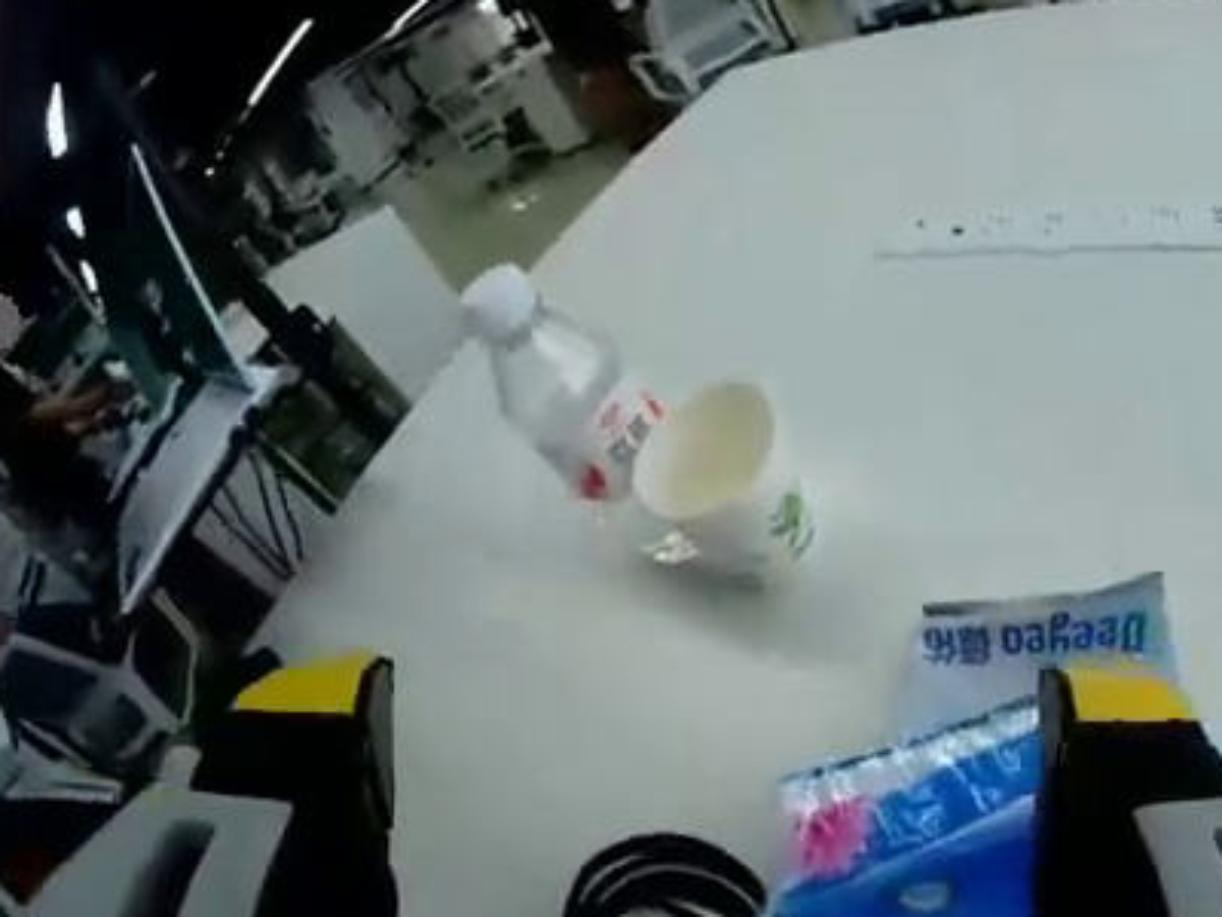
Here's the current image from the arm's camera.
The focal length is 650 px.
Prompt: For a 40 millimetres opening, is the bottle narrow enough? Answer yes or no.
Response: No.

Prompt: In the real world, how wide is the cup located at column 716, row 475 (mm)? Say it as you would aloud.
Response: Sixty-one millimetres.

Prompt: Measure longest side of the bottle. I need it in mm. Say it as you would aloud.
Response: One hundred five millimetres.

